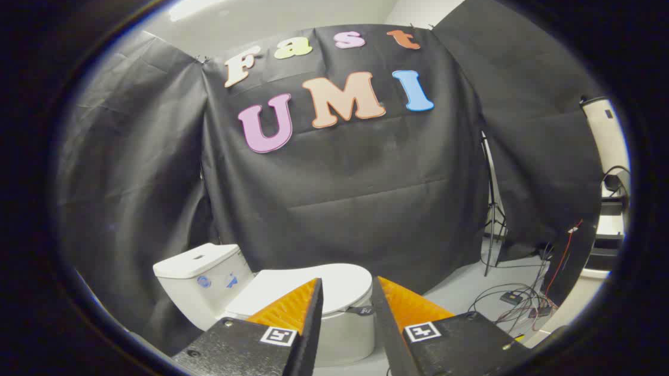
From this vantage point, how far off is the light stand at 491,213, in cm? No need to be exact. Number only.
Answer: 85
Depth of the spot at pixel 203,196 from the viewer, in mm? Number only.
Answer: 744
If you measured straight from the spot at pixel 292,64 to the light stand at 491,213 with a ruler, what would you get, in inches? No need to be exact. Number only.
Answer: 57
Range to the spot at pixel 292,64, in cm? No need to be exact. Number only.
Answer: 76
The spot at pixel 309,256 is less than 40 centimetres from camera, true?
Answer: No
